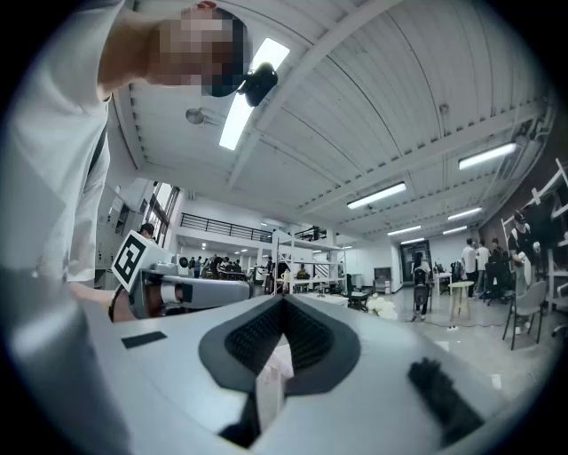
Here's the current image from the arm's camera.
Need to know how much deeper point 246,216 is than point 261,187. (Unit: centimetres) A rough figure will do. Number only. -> 549
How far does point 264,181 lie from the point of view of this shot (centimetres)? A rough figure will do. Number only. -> 278
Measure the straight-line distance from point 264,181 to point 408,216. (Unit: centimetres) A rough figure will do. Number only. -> 500
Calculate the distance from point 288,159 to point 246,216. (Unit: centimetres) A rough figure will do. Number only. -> 684
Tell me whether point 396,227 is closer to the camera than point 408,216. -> no
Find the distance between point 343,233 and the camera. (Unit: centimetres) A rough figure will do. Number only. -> 495
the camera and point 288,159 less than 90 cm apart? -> no
